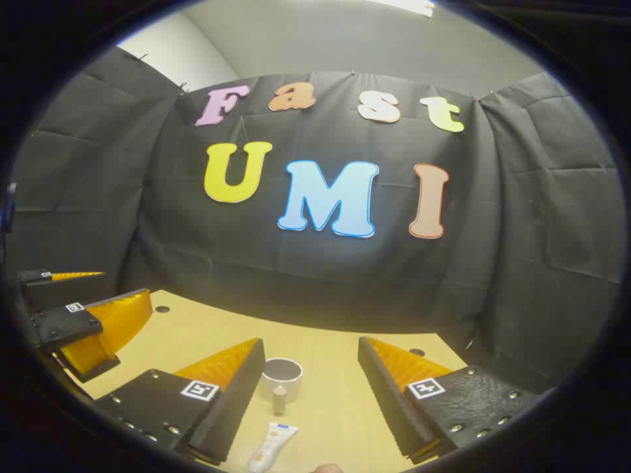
what is distance of pixel (160, 274) to the camera
Answer in inches. Roughly is fine.

30

Can you see whether pixel (215, 344) or pixel (222, 306) is farther from the camera?

pixel (222, 306)

I'd like the distance from the camera to pixel (291, 276). Answer in inches. Roughly is fine.

29

How far away does pixel (354, 117) sit from the point where this was shot? Answer in inches. Roughly is fine.

30

What distance is there between pixel (354, 117) and pixel (335, 287)? Answer in inches. Roughly is fine.

31

depth from camera for pixel (452, 129)
Answer in inches. Roughly is fine.

27

